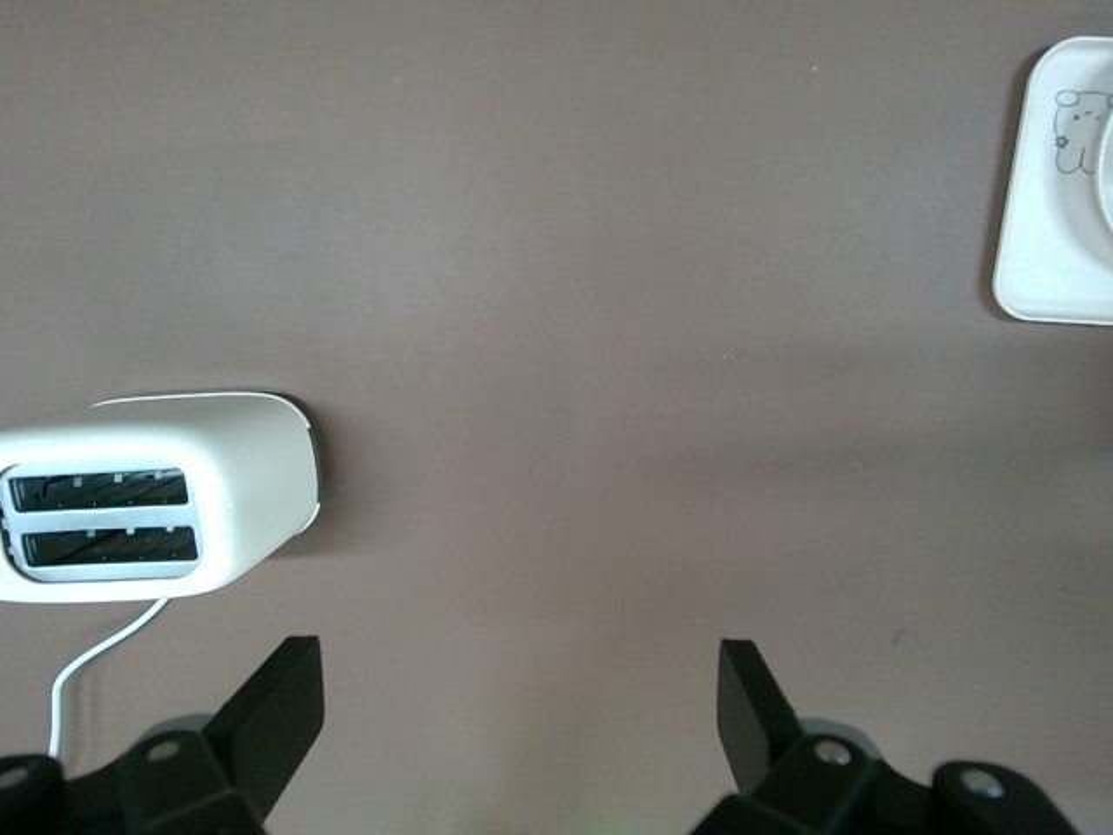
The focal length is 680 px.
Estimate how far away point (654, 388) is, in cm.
60.1
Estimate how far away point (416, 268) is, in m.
0.59
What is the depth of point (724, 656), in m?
0.15
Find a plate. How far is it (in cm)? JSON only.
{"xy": [1053, 277], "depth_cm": 56.7}
